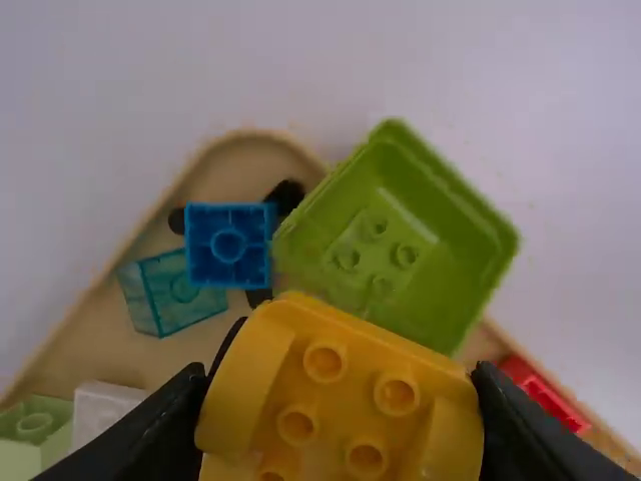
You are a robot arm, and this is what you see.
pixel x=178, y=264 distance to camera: 16.2 centimetres.
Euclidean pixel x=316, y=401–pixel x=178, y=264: 10.4 centimetres.
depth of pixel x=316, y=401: 8.0 centimetres.
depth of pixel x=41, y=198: 17.7 centimetres.
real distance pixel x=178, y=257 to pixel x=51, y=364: 9.2 centimetres.
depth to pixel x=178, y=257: 16.2 centimetres.
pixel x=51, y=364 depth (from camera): 18.6 centimetres.
